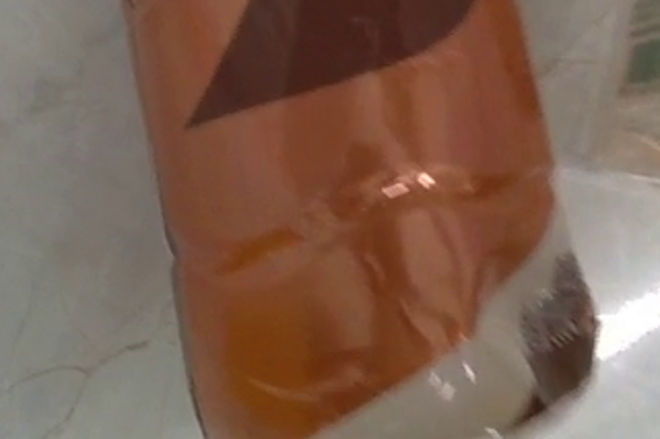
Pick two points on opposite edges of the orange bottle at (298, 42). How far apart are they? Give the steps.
Physical span ≈ 4.9 cm
Edges: (136, 75), (514, 0)
Span in pixels = √((514 - 136)² + (75 - 0)²) = 385 px
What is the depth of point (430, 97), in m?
0.091
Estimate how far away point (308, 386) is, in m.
0.087
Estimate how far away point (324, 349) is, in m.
0.087
